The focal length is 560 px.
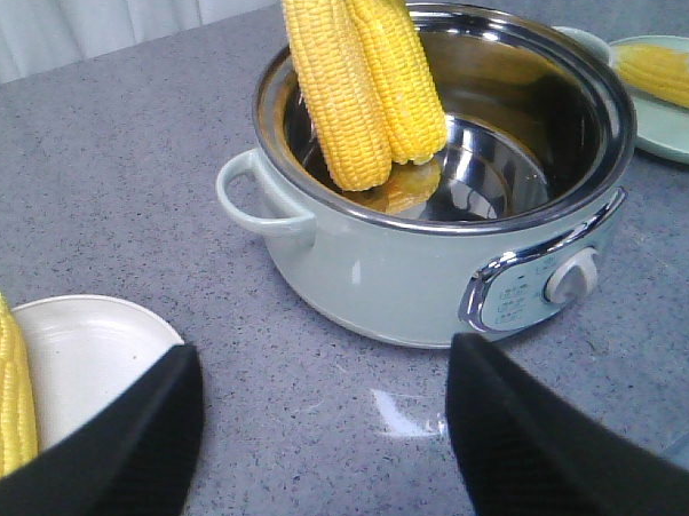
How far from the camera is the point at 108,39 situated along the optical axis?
2.104 ft

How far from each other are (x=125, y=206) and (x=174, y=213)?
45 millimetres

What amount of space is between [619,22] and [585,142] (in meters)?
0.42

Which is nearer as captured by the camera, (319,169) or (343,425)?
(343,425)

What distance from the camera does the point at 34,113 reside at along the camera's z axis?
0.57 meters

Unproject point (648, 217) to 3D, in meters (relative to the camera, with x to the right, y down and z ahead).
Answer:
(0.247, -0.033, 0.474)

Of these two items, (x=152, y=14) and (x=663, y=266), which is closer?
(x=663, y=266)

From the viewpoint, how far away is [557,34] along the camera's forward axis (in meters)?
0.40

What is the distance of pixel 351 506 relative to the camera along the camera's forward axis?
0.33 m

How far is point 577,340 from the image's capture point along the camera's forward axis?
1.321 ft

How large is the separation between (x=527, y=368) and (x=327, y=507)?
158 mm

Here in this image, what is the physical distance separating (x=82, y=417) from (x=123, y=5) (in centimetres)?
47.6

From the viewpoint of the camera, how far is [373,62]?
38.6 centimetres

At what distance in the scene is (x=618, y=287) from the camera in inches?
16.97

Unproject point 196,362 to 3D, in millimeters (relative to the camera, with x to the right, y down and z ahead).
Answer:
(-29, 21, 113)

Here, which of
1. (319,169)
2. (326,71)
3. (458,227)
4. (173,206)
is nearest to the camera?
(458,227)

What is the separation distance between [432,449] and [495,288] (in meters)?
0.11

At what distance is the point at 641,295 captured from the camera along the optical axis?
42.7cm

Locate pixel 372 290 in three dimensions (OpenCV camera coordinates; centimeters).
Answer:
(1.6, 1.9, 33.1)

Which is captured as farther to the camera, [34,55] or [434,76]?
[34,55]

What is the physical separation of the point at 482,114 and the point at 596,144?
121 millimetres

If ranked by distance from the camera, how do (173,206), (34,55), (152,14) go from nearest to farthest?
(173,206), (34,55), (152,14)

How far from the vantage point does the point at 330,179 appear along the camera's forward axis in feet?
1.34
